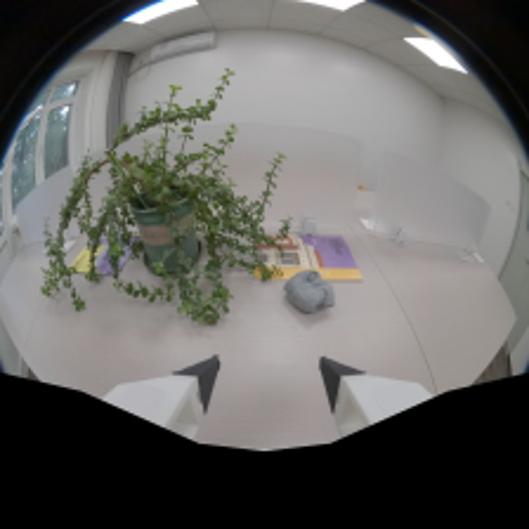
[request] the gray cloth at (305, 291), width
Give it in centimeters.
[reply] about 8.5 cm
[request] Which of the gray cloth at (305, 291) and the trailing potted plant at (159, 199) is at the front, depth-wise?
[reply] the trailing potted plant
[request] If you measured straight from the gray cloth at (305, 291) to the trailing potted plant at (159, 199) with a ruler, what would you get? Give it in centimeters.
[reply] about 30.0 cm
